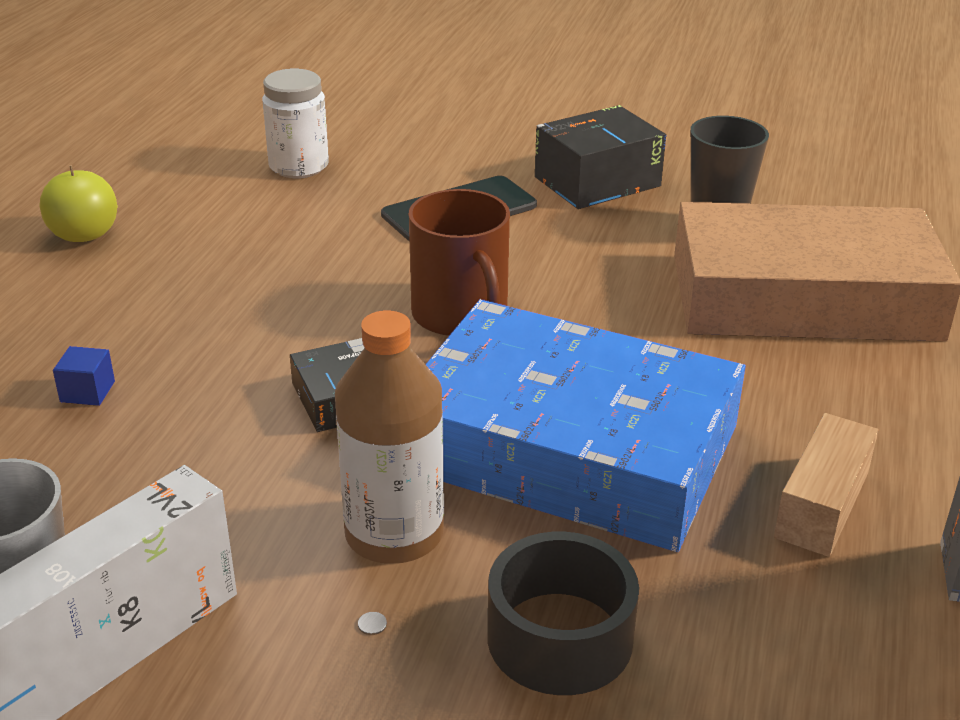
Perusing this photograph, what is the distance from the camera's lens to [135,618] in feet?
2.491

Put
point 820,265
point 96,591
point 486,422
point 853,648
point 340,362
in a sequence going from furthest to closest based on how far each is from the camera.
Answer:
1. point 820,265
2. point 340,362
3. point 486,422
4. point 853,648
5. point 96,591

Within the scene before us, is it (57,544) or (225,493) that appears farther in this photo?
(225,493)

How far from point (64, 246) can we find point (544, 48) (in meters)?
0.691

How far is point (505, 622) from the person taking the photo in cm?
74.9

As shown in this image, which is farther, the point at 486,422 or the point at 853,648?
the point at 486,422

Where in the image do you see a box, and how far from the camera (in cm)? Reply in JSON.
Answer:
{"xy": [599, 156], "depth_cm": 123.6}

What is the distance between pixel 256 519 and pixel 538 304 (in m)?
0.349

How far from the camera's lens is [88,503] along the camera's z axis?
0.897 m

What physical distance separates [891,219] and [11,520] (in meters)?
0.772

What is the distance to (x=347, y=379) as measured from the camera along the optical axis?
797mm

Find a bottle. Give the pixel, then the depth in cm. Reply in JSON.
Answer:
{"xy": [390, 446], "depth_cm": 79.2}

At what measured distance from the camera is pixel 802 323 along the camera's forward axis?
3.502 feet

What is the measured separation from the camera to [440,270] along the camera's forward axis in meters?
1.039

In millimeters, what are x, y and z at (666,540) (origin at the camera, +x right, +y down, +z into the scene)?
(126, 122, 859)

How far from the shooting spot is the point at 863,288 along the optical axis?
41.16 inches

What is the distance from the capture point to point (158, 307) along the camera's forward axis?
110.6cm

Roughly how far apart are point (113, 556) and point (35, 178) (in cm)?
69.5

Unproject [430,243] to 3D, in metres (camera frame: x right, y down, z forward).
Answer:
(-0.040, -0.094, 1.029)
